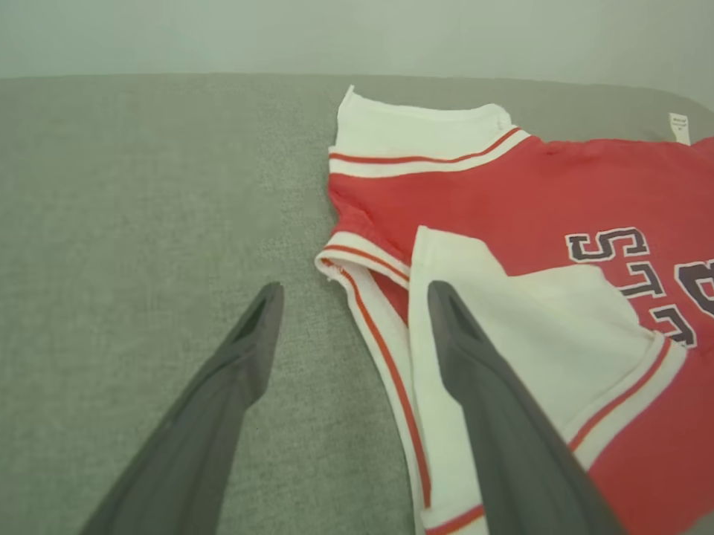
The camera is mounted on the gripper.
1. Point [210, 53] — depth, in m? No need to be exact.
Approx. 0.44 meters.
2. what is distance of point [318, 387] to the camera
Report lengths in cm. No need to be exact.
Approx. 15 centimeters.
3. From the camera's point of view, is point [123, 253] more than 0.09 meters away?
Yes.
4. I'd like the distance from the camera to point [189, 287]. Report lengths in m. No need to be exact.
Approx. 0.16 meters.
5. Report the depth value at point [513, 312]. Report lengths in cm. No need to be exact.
Approx. 18 centimeters.
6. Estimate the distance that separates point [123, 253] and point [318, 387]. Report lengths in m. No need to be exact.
Approx. 0.11 meters.
